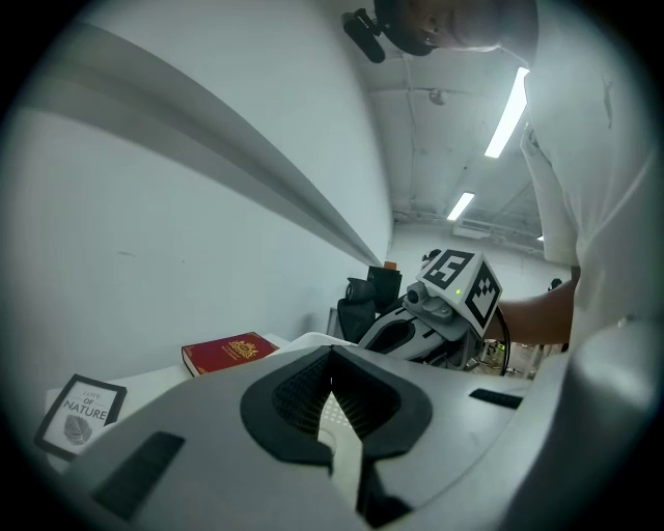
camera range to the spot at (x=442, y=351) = 13 cm.
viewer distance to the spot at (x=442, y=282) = 15 cm.
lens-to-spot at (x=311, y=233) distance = 101 cm.
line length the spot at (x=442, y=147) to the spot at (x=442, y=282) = 311 cm.
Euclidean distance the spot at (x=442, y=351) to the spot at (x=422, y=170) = 350 cm.
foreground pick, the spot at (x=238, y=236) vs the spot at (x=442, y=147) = The spot at (x=238, y=236).
